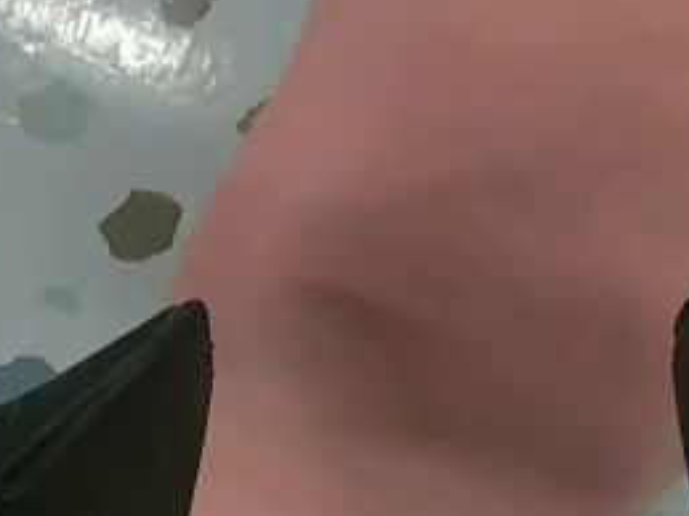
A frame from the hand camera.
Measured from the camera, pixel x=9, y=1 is 7.2 inches away.
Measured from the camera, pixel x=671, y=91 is 6.4 inches away.
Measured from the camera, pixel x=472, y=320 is 7.3 inches away.
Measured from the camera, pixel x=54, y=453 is 3.8 inches away.
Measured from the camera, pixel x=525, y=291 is 7.1 inches away.
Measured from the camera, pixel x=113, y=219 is 7.6 inches away.
